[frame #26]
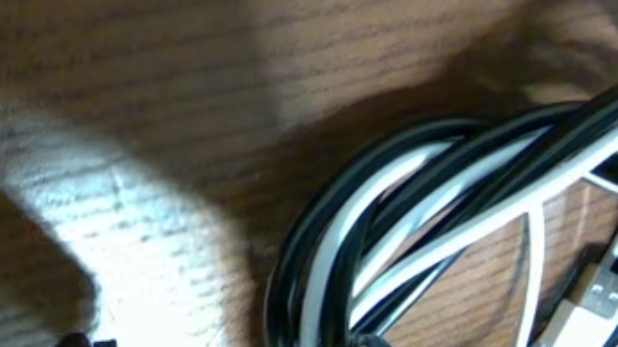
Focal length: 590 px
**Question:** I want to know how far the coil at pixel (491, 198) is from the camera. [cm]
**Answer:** 10.5 centimetres

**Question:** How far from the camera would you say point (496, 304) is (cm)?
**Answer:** 15.9 centimetres

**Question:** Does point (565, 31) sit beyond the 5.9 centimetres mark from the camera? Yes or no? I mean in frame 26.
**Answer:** Yes

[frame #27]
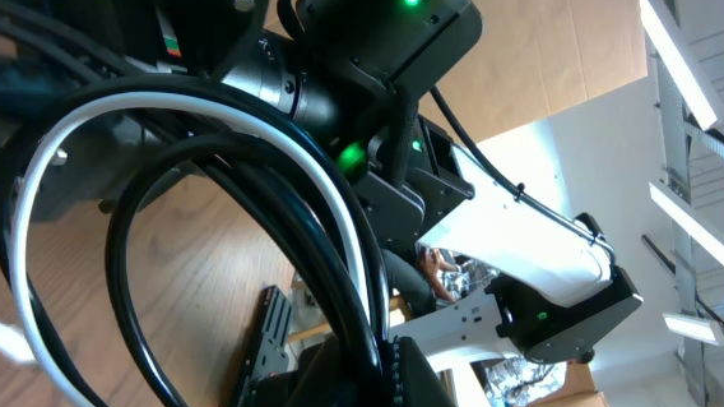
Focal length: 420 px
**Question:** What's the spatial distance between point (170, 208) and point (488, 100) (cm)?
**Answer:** 65.9 centimetres

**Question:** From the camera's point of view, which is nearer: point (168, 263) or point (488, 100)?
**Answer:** Point (168, 263)

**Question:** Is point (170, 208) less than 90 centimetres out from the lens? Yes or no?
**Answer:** Yes

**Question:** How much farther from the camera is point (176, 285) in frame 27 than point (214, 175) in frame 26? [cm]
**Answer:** 42.3 centimetres

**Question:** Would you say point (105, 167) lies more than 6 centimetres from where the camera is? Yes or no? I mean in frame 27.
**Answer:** Yes

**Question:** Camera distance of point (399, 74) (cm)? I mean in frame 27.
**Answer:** 19.6 centimetres

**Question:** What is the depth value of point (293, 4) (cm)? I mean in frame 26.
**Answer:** 8.8 centimetres

